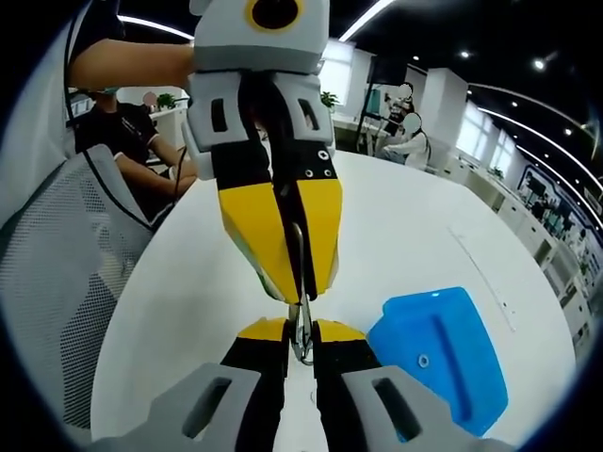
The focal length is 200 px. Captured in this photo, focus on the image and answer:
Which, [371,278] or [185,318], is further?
[371,278]

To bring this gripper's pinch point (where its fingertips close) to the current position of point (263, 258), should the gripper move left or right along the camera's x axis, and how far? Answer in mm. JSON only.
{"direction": "left", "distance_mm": 18}

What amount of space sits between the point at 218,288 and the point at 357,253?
0.18 metres

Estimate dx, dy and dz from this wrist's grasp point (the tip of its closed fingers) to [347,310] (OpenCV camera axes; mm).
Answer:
(42, 23, 71)

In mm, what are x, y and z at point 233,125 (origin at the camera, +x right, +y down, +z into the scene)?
(-31, -47, 76)

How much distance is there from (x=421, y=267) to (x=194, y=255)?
1.046 ft

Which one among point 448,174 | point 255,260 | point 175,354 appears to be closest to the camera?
point 255,260

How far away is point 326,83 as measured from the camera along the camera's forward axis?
129.08 inches

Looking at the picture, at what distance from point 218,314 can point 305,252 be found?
141 millimetres

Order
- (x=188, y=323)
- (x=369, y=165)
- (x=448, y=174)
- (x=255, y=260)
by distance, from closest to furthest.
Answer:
(x=255, y=260)
(x=188, y=323)
(x=369, y=165)
(x=448, y=174)

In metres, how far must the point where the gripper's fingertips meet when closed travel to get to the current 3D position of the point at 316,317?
0.07

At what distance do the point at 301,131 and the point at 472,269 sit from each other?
1.297 ft

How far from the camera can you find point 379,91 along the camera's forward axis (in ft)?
4.61

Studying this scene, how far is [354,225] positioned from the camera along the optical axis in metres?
0.32

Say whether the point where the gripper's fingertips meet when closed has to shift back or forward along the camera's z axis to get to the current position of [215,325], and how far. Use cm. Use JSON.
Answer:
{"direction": "forward", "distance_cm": 3.3}

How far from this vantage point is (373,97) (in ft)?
4.79

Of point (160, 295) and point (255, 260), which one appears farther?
point (160, 295)

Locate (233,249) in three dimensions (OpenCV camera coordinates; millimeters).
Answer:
(-89, 23, 240)

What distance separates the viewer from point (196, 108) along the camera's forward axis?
7.2 cm

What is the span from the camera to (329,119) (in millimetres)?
96

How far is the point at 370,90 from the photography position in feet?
4.74

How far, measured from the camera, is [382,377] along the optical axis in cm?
5.0

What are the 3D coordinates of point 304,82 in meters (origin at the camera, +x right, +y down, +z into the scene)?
(0.001, -0.091, 0.098)

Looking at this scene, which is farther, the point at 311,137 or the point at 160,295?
the point at 160,295

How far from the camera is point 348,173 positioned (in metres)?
0.52

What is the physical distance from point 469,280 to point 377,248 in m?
0.19

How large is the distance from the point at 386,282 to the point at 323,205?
0.20 meters
